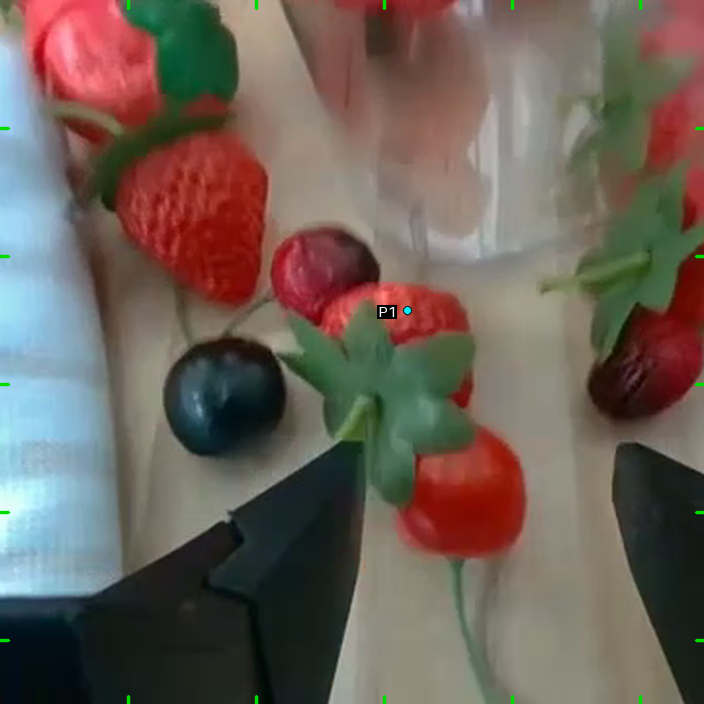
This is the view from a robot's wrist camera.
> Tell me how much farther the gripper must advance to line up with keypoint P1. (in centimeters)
1.5 cm
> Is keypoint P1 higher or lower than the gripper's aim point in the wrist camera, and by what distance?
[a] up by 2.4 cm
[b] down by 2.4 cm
a
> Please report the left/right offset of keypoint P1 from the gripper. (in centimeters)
left by 1.5 cm
